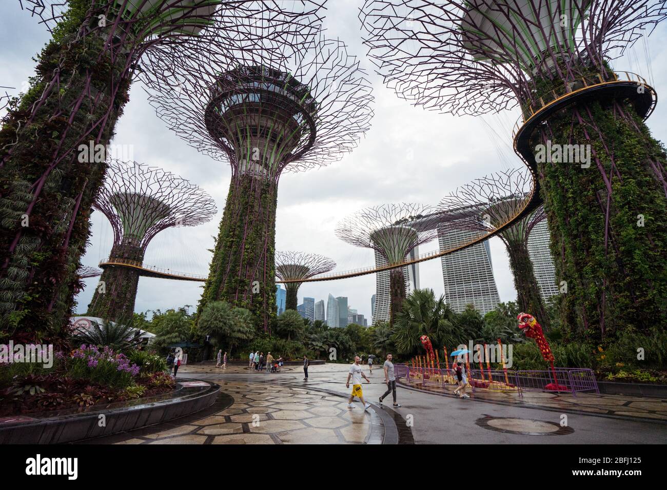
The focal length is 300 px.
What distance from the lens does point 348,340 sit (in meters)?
32.8

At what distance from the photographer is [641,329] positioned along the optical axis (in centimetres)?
1005

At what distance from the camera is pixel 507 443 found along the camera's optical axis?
400 cm

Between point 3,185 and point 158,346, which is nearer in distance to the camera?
point 3,185

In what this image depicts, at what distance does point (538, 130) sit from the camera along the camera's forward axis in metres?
15.0

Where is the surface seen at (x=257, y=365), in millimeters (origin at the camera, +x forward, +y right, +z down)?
(19219, -4792, 7651)

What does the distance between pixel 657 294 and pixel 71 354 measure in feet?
53.7

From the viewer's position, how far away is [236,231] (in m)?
27.3

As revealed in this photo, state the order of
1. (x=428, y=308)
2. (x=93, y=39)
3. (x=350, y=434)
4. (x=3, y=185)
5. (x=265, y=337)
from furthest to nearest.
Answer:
(x=265, y=337)
(x=428, y=308)
(x=93, y=39)
(x=3, y=185)
(x=350, y=434)

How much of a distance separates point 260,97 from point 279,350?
19.6 metres

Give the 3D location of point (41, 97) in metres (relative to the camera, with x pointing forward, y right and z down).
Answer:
(7.14, -6.87, -3.47)

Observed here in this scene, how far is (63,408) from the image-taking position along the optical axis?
445 cm

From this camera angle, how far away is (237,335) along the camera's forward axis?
72.5ft

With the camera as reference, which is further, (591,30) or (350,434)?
(591,30)

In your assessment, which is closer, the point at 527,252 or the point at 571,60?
the point at 571,60

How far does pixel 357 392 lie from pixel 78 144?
28.9ft

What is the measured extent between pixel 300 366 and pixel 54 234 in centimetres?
1962

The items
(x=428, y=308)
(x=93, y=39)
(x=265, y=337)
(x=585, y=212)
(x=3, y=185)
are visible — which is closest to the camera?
(x=3, y=185)

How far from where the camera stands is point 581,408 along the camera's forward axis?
6621 mm

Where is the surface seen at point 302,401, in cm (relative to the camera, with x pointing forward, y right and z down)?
(778, -78, 402)

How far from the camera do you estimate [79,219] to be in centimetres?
722

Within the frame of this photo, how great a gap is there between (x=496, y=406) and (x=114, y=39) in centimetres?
1431

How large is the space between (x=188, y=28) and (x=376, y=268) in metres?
30.3
